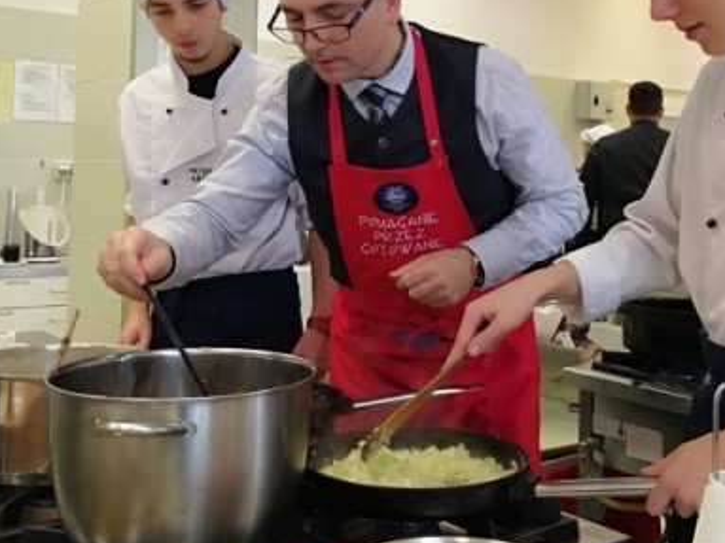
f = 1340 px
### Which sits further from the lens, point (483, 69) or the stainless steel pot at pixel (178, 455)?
Point (483, 69) is farther.

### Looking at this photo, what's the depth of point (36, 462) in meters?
About 1.92m from the camera.

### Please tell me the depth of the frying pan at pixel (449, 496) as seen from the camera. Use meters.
It's about 1.73m away.

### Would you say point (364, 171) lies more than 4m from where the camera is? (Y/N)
N

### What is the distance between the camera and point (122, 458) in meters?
It's 1.58m away.

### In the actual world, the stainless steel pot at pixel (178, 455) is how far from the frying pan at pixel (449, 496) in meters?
My estimate is 0.36m.

